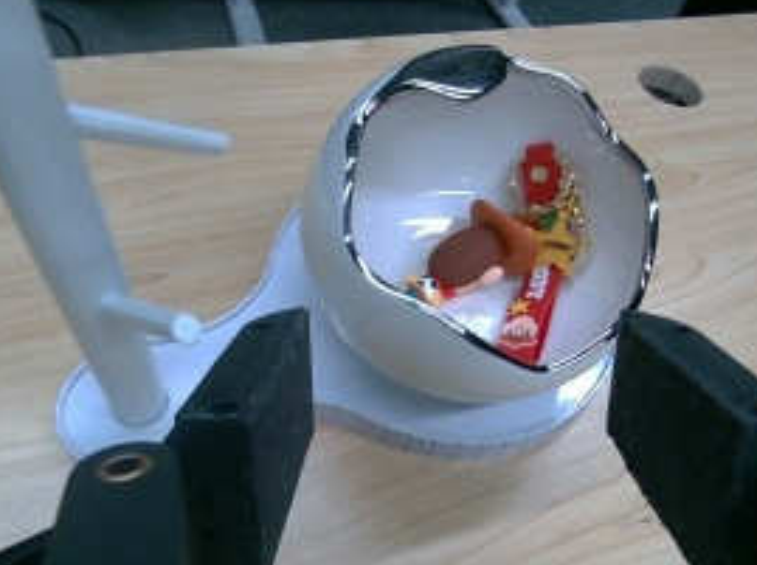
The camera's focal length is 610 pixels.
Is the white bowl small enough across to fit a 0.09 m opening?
No.

